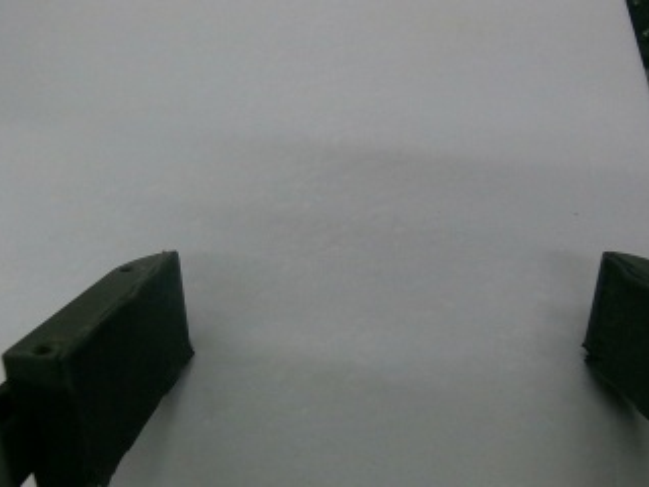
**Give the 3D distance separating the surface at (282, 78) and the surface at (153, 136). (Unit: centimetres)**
Roughly 4.5 cm.

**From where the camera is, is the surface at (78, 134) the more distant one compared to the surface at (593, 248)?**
Yes.

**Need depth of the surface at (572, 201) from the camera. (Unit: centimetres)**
Roughly 10.5 cm.

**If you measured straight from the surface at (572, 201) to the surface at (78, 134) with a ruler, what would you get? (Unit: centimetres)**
Roughly 14.3 cm.

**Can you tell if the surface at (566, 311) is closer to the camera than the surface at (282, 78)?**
Yes.

